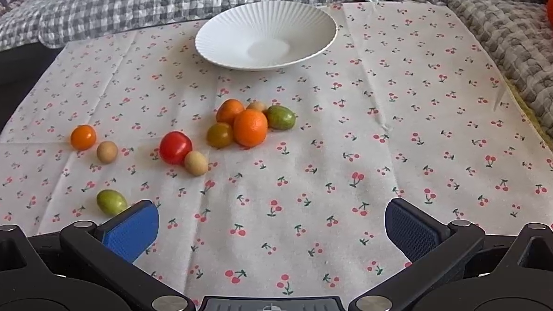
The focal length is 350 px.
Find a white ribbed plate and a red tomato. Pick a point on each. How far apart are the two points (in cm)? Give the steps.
White ribbed plate: at (271, 35), depth: about 56.3 cm
Red tomato: at (174, 146), depth: about 36.9 cm
Offset in the image plane: about 19.7 cm
Depth offset = 56.3 - 36.9 = 19.4 cm
Distance = sqrt(offset in the image plane^2 + depth offset^2) = sqrt(19.7^2 + 19.4^2) = 27.6 cm
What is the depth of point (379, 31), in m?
0.556
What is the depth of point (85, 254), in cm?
7.1
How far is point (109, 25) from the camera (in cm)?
65.1
